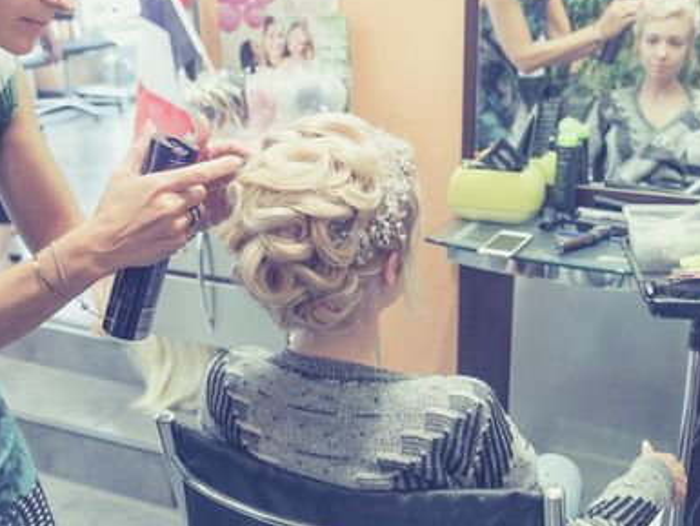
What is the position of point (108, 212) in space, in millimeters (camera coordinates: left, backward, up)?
(267, -927, 57)

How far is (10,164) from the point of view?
4.13 feet

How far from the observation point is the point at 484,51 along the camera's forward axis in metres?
1.82

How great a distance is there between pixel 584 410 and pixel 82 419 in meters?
1.44

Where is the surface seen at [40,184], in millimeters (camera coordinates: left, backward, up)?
(469, -1273, 119)

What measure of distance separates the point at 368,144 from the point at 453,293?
116 cm

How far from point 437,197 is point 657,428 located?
757 mm

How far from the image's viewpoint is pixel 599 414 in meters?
2.03

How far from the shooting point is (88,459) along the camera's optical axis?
2.46 m

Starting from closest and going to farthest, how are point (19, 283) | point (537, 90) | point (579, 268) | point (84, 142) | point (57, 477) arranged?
point (19, 283)
point (579, 268)
point (537, 90)
point (57, 477)
point (84, 142)

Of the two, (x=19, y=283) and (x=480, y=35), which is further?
(x=480, y=35)

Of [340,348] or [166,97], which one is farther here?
[166,97]

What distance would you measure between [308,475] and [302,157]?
35 centimetres

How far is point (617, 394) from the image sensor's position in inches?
78.4

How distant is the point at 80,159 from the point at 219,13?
85.6 inches

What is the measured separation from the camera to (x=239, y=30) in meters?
2.09

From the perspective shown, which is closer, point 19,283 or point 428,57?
point 19,283

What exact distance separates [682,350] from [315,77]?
41.6 inches

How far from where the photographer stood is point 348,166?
940 millimetres

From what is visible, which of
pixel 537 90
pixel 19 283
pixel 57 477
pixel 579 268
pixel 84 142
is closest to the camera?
pixel 19 283

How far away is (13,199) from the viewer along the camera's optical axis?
4.20ft

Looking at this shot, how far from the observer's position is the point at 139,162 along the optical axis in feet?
3.28

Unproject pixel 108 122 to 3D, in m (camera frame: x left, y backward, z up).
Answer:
(1.34, -4.61, 0.78)
